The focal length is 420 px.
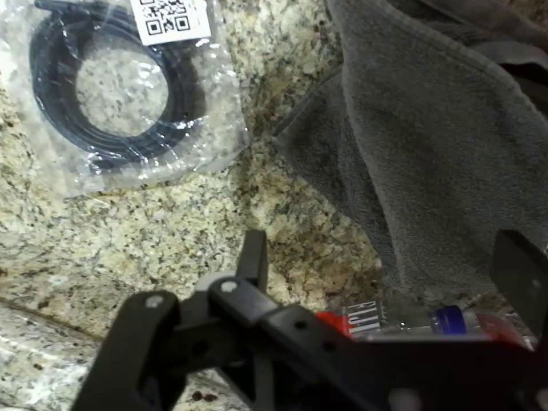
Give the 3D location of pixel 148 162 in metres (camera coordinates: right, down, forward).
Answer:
(-0.109, -0.037, 0.375)

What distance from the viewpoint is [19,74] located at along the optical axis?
360 mm

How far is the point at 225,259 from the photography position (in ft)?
1.395

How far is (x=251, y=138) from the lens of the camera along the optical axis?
0.366 m

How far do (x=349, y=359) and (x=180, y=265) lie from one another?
0.374m

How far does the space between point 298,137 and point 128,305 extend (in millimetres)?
255

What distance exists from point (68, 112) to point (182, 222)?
0.135 metres

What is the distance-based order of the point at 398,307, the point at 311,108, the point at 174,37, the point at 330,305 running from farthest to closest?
the point at 330,305 → the point at 398,307 → the point at 311,108 → the point at 174,37

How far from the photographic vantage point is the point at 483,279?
33.0cm

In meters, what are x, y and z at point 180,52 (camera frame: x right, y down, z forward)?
(-0.070, -0.114, 0.320)

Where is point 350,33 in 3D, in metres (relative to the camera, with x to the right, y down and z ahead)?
(0.048, -0.108, 0.260)

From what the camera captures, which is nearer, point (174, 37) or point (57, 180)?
point (174, 37)

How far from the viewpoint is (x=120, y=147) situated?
366 mm

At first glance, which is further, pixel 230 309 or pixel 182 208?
pixel 182 208

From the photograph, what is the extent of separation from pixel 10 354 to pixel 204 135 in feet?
0.768

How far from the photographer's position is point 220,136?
0.368m

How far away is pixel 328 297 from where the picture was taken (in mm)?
429

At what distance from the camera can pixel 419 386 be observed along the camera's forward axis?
0.072 meters

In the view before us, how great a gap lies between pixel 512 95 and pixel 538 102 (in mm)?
31

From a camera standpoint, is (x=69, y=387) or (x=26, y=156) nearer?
(x=69, y=387)

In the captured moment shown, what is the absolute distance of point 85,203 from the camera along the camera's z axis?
41.8 cm

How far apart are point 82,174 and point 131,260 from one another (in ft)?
0.326

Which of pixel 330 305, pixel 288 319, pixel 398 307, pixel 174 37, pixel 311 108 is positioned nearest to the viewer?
pixel 288 319
